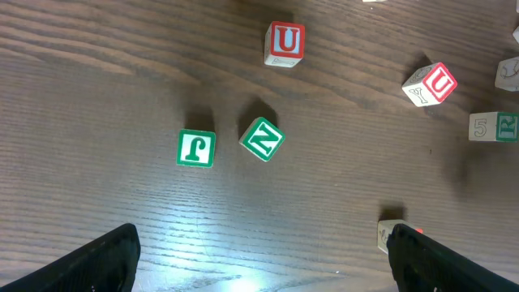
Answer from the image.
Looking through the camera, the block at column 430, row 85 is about 10 in away.
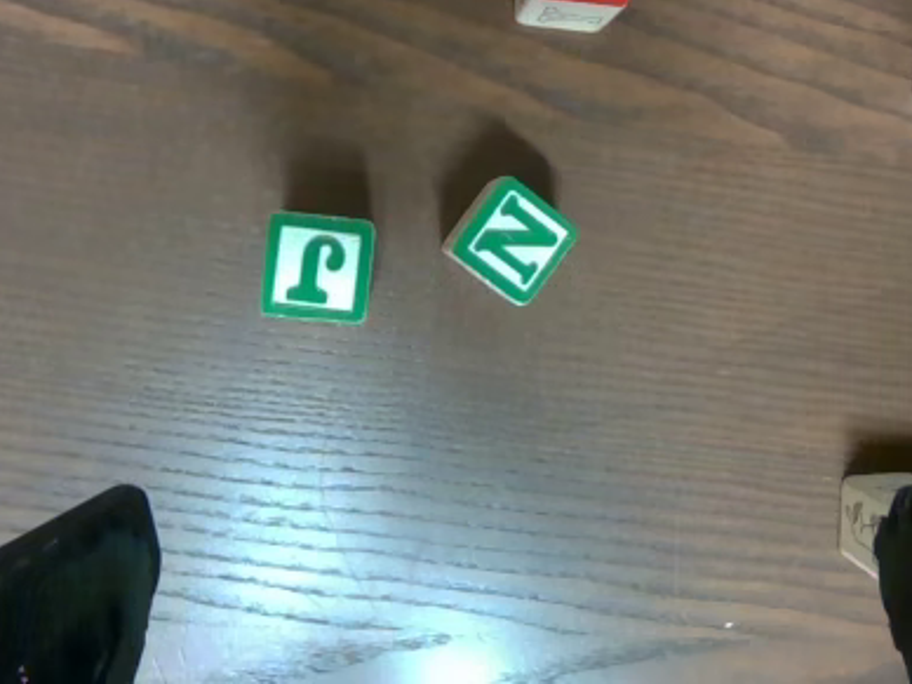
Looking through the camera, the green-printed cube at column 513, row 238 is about 9 in away.
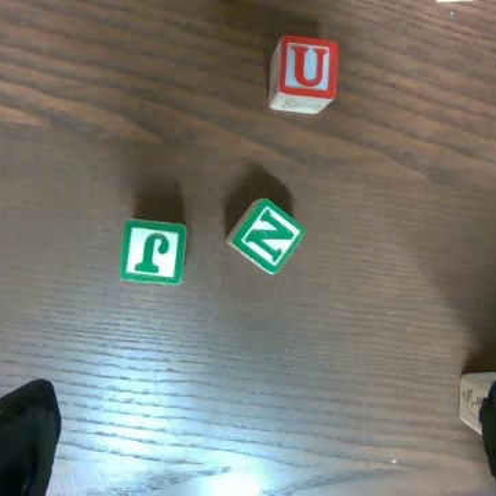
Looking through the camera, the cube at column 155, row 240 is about 9 in away.
